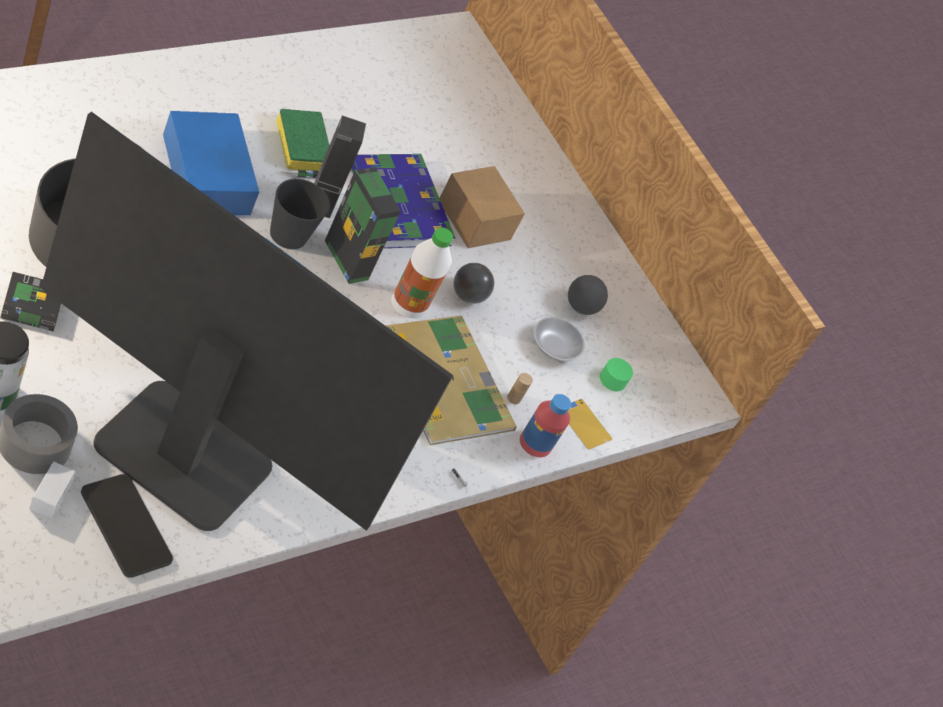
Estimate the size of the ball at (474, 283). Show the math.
Real size: about 6.4 cm
Edges: (459, 268), (487, 297)
Apparent size = sqrt((487 - 459)^2 + (297 - 268)^2) = 40 px
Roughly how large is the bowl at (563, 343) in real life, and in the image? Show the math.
Real size: about 8.6 cm
Edges: (539, 320), (577, 357)
Apparent size = sqrt((577 - 539)^2 + (357 - 320)^2) = 53 px
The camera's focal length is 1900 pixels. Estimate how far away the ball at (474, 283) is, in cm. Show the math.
Depth = focal length * real size / apparent size = 1900 * 6.4 / 40 = 304.0 cm
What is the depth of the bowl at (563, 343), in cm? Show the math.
Depth = focal length * real size / apparent size = 1900 * 8.6 / 53 = 308.3 cm
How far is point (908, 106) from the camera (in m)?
5.36
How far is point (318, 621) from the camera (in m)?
3.66
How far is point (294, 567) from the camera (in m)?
3.72
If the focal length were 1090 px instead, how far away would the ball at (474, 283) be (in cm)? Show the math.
Depth = focal length * real size / apparent size = 1090 * 6.4 / 40 = 174.4 cm
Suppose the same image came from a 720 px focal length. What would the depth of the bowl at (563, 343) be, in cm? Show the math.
Depth = focal length * real size / apparent size = 720 * 8.6 / 53 = 116.8 cm
